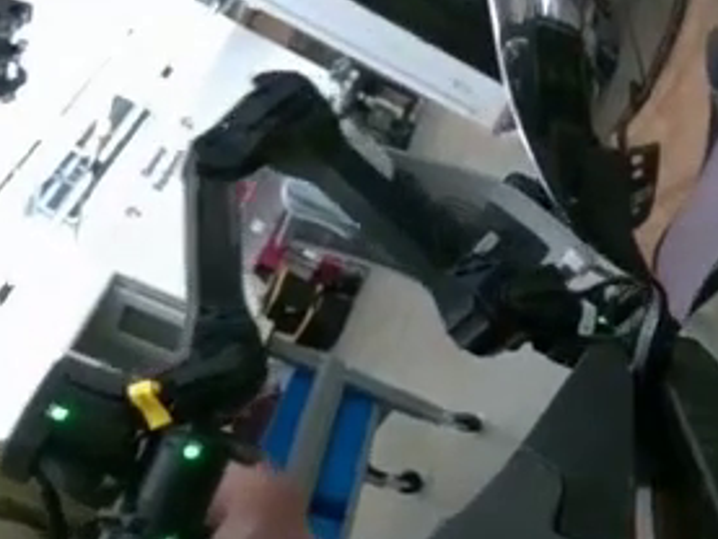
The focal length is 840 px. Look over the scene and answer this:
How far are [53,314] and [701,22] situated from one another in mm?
5437

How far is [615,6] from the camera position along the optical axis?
3.60 inches

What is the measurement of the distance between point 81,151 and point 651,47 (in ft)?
18.025

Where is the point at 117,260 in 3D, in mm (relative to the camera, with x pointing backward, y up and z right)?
(-5447, 61, -1409)

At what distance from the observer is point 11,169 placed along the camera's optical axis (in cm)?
509.6

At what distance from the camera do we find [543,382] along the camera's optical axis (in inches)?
125.81

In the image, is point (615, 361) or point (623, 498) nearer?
point (623, 498)

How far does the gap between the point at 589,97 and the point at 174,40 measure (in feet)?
18.368

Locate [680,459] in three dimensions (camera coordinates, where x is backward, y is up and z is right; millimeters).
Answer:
(-74, -18, 30)

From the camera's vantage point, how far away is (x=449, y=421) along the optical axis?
3797mm

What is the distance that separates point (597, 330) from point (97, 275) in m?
4.921

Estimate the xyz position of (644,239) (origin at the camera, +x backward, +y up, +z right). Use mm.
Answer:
(-94, 3, 33)

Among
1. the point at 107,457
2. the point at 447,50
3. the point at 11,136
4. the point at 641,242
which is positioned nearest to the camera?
the point at 641,242

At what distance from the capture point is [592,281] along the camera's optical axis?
0.794 meters

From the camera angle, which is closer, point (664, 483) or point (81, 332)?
point (664, 483)

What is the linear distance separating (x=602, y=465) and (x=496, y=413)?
3.504 m

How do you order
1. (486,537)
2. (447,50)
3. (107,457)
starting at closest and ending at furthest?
(486,537) < (447,50) < (107,457)

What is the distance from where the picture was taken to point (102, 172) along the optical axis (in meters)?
5.358

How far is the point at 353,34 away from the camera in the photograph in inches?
189.43

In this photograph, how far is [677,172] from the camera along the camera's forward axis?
0.095 meters

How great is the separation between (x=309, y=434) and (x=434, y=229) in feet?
9.036

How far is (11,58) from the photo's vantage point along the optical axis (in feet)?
16.470
